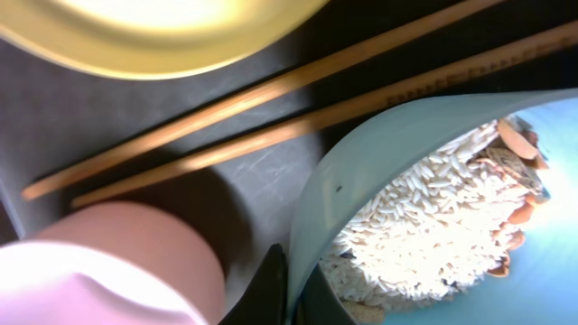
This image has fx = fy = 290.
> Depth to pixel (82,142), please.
145 mm
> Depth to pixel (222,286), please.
160 mm
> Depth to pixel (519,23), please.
105 mm
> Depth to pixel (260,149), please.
137 mm
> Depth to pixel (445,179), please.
122 mm
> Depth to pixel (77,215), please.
144 mm
